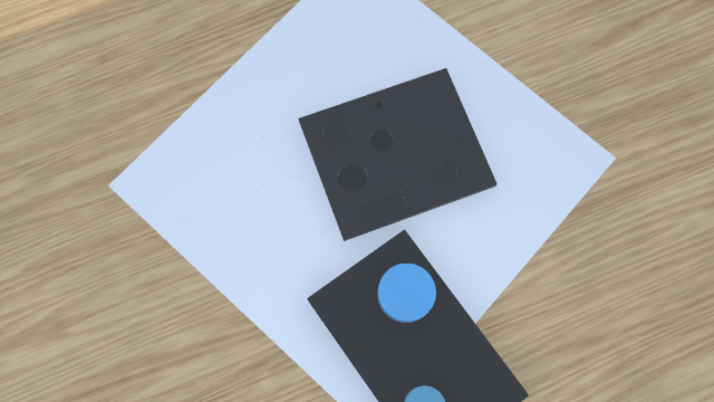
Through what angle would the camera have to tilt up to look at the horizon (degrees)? Approximately 75°.
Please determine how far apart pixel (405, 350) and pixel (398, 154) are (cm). Approximately 19cm.
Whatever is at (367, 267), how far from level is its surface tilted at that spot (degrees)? Approximately 0°.
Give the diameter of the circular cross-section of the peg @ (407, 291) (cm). Approximately 5cm.
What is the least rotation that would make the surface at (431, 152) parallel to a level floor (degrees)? Approximately 0°.
